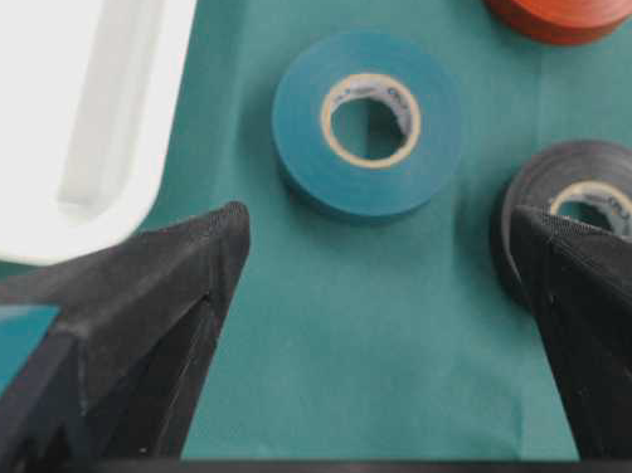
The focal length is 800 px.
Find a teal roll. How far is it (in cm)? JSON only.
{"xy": [301, 131], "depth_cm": 28.9}
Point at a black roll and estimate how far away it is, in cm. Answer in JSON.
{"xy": [591, 164], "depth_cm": 29.8}
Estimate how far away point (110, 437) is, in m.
0.12
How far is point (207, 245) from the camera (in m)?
0.14
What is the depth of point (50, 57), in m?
0.30
